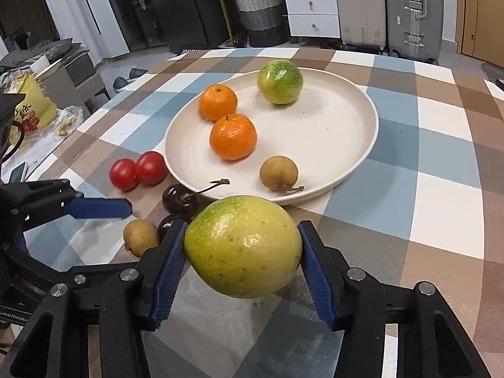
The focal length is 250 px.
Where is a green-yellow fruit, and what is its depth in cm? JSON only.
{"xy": [243, 246], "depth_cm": 9.3}
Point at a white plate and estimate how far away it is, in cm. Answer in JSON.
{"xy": [352, 136], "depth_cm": 23.9}
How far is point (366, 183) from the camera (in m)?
0.20
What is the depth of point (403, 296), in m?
0.07
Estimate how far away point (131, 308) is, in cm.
6.2
